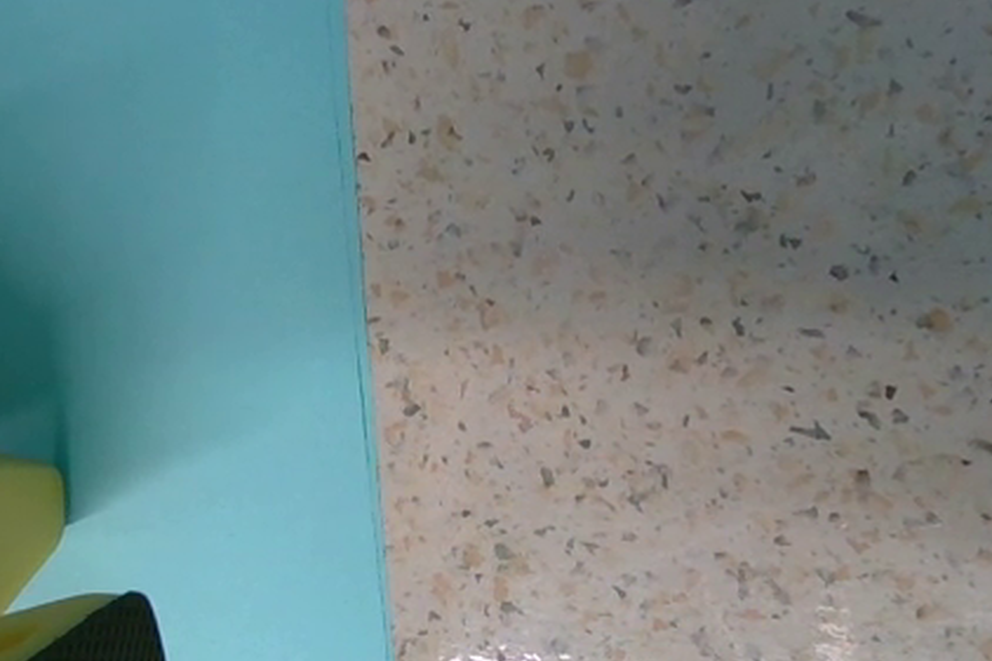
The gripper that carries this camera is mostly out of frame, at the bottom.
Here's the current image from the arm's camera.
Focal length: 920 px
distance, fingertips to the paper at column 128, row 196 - 13.0 cm
